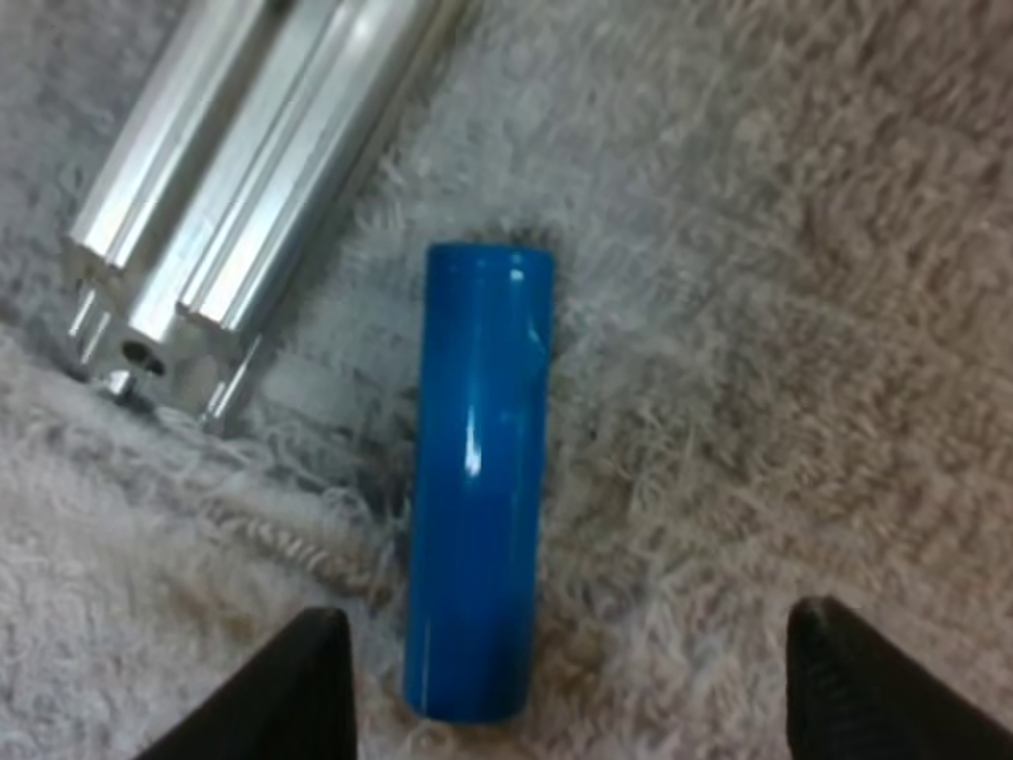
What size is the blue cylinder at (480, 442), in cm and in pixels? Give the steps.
Actual size ≈ 6.4 cm
Endpoints: (463, 723), (493, 246)
Apparent size = √((493 - 463)² + (723 - 246)²) = 478 px
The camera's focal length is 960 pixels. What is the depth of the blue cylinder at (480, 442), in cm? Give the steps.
Distance = focal length × actual size / apparent size = 960 × 6.4 / 478 = 12.9 cm
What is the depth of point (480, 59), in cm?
13.6
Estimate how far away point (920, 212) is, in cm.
13.8
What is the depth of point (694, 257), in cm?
14.0
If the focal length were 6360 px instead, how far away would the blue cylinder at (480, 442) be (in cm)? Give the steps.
Distance = focal length × actual size / apparent size = 6360 × 6.4 / 478 = 85.2 cm
